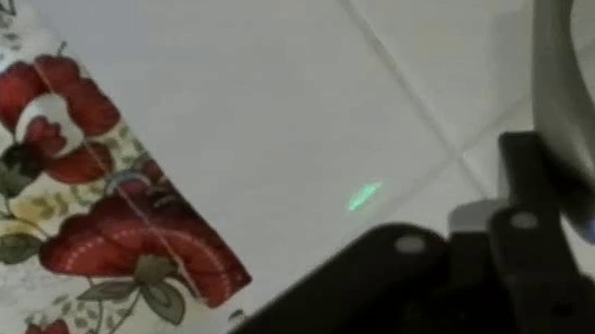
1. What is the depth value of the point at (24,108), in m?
approx. 0.145 m
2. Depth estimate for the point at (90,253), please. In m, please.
approx. 0.158 m
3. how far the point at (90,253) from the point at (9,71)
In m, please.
approx. 0.036 m
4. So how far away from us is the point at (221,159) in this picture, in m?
approx. 0.230 m
